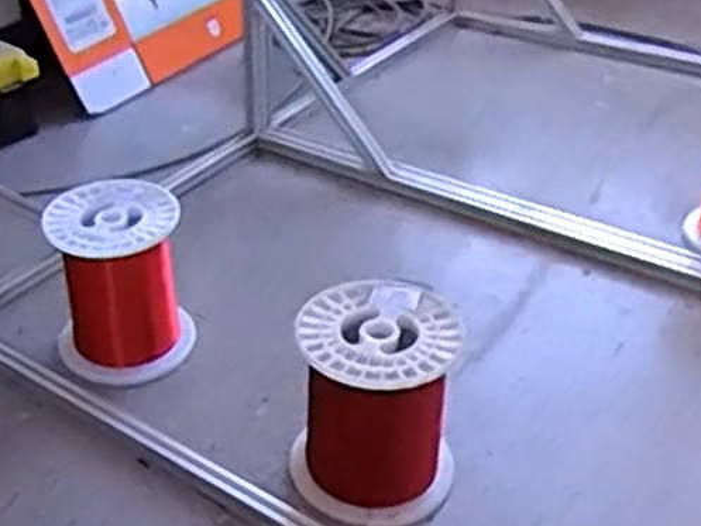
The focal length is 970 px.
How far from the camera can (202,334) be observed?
5.047 ft

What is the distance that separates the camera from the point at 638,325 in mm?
1567

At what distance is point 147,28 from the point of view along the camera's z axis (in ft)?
7.246

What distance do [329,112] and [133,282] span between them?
29.62 inches

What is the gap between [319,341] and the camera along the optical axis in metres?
1.144

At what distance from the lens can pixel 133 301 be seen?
1369mm

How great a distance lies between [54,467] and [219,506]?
238mm

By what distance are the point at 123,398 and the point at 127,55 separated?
40.85 inches

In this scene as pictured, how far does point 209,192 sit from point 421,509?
89.9 cm

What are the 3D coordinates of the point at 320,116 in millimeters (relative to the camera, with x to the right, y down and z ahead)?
(-66, -289, 1980)

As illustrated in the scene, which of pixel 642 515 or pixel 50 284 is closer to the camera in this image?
pixel 642 515

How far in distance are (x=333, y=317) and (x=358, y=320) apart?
0.030m

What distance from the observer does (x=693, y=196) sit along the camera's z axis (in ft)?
6.103

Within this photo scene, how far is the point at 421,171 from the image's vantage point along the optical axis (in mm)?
1888

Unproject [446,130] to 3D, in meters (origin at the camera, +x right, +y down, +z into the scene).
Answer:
(0.182, -0.261, 2.029)

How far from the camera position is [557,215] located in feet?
5.949

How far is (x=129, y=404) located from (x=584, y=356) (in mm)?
673

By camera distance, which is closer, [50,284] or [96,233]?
[96,233]

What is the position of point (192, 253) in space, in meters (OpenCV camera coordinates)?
(-0.297, -0.018, 1.800)

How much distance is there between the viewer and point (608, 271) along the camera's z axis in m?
1.680
